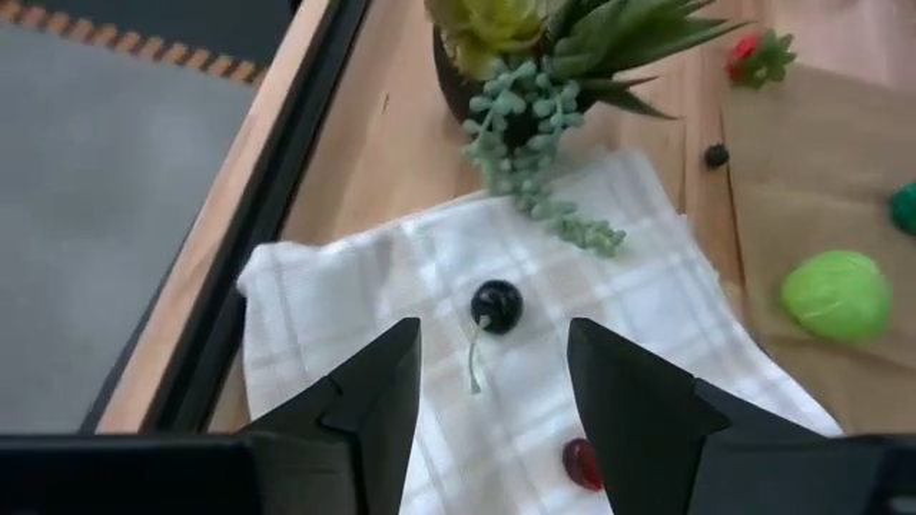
In image terms, the vertical direction the dark cherry located at x=497, y=303 must move to reach the red cherry located at x=580, y=461 is down.
For the red cherry located at x=580, y=461 to line up with the gripper, a person would need to move it in this view to the left.
